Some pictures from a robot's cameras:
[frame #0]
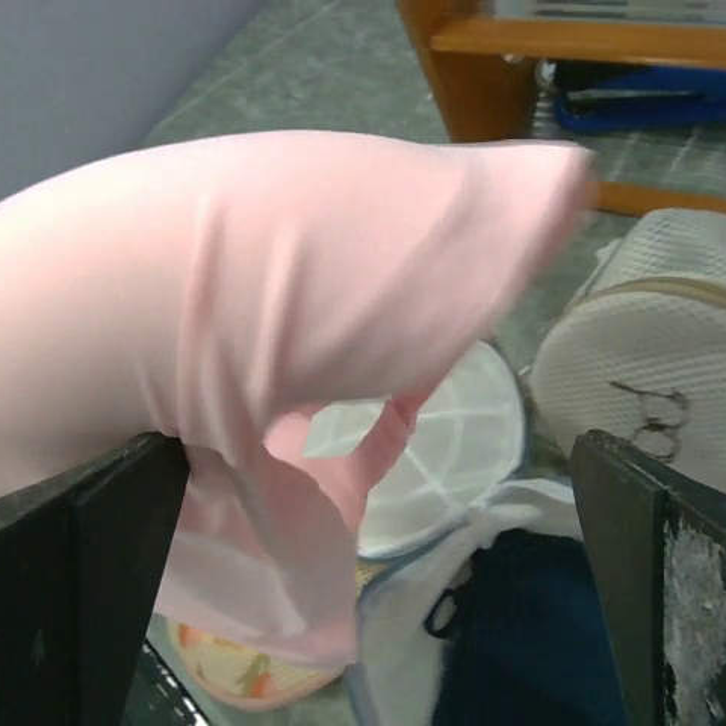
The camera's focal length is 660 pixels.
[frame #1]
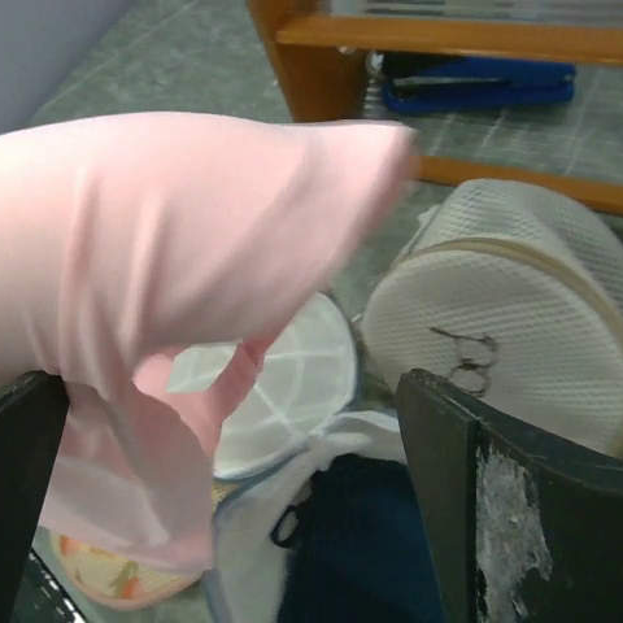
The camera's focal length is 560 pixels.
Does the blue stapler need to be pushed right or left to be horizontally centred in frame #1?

left

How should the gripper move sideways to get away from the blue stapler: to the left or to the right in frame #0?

left

